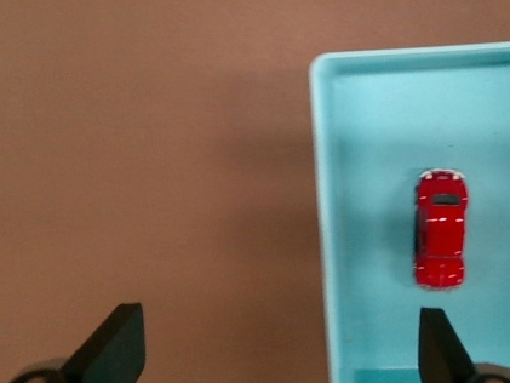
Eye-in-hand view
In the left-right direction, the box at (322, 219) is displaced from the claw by 0.017 m right.
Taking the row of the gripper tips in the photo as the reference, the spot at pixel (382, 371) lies below it.
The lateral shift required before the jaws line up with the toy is 0.120 m right.
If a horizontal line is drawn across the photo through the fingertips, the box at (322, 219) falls above it.
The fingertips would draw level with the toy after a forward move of 0.236 m.
